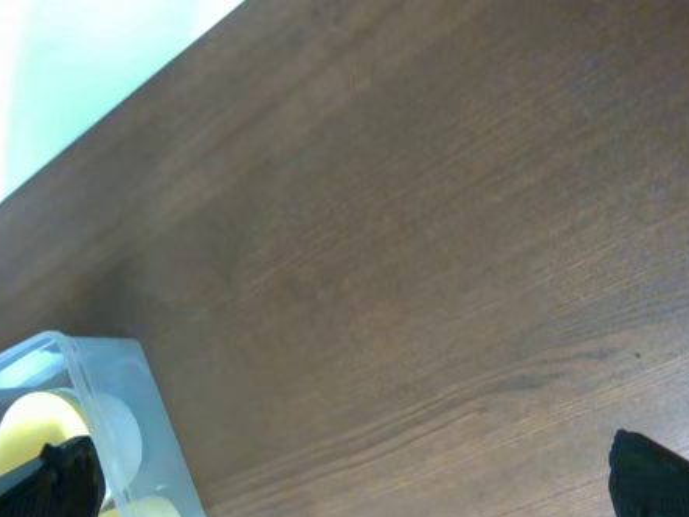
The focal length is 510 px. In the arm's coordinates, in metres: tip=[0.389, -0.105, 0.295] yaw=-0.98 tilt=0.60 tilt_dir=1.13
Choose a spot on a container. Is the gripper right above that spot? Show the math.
Container: pixel (90, 368)
Spot straight below the gripper: (481, 355)
Gap right in the image ≈ -0.304 m
Gap up in the image ≈ -0.014 m
Image right, in the arm's axes = (cos(yaw), sin(yaw)) = (cos(-0.98), sin(-0.98)) = (0.557, -0.830)
Image up, in the arm's axes = (-sin(yaw), cos(yaw)) = (0.830, 0.557)
Move = gap right · image right + gap up · image up = -0.304 · (0.557, -0.830) + (-0.014) · (0.830, 0.557) = (-0.181, 0.245) m
Goal = tip + move = (0.389, -0.105) + (-0.181, 0.245) = (0.208, 0.140) m
Length of the move = √((-0.181)² + 0.245²) = 0.305 m
Lined up (within 0.02 m)? 0.305 ≥ 0.02, so no
